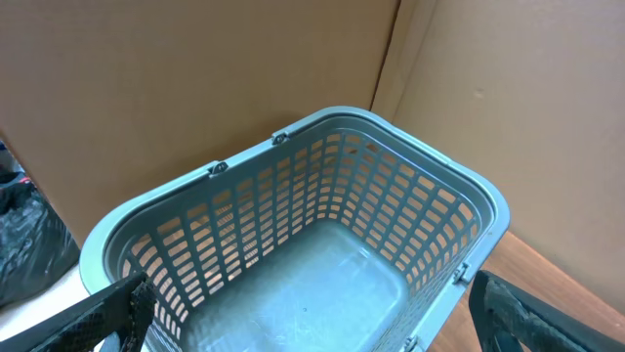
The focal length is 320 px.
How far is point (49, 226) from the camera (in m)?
1.209
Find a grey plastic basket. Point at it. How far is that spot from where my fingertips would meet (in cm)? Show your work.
Where the fingertips would meet: pixel (309, 289), depth ≈ 9.5 cm
Grey plastic basket: pixel (311, 247), depth ≈ 61.2 cm
Forward = object depth − fingertip depth = 61.2 − 9.5 = 51.7 cm
Right of the fingertips ≈ -0.3 cm
Down from the fingertips ≈ 10.3 cm
Total distance = √(forward² + right² + down²) = √(51.7² + (-0.3)² + 10.3²) = 52.7 cm
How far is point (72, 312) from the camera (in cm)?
6.9
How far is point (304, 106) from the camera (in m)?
0.682
